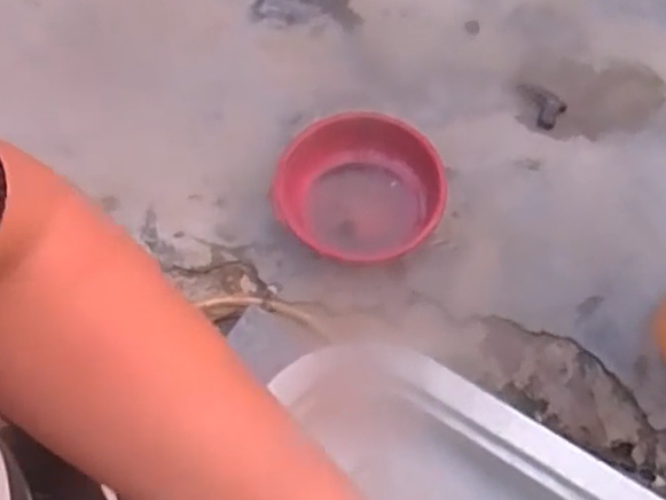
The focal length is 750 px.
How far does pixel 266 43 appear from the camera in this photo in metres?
2.130

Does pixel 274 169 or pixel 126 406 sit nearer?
pixel 126 406

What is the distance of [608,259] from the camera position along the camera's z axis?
1816mm

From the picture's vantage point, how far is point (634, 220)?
182.5 centimetres

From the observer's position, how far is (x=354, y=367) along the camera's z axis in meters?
0.616

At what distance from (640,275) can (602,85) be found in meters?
0.559

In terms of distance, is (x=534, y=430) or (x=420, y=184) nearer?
(x=534, y=430)

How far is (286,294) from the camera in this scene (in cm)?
175.3

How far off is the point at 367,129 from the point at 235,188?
34.9 cm

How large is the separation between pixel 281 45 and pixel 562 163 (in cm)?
84.2

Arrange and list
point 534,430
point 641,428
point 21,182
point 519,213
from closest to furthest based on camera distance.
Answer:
point 21,182 → point 534,430 → point 641,428 → point 519,213

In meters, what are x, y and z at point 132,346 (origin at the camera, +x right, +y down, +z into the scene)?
(-0.091, 0.043, 0.353)

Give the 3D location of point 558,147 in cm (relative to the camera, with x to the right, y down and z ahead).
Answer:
(61.4, -28.0, 200.9)

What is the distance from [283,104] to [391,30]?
1.587 ft

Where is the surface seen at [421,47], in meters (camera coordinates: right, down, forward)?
(0.259, -0.591, 2.146)

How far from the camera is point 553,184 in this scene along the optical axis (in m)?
1.900

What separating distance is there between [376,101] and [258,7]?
24.09 inches

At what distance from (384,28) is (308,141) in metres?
0.605

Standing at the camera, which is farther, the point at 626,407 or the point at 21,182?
the point at 626,407

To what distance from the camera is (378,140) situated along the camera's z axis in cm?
177.7

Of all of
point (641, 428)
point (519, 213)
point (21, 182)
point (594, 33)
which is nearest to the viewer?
point (21, 182)

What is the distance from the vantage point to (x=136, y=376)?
13.96 inches

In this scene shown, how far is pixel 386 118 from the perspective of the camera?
177.7 cm
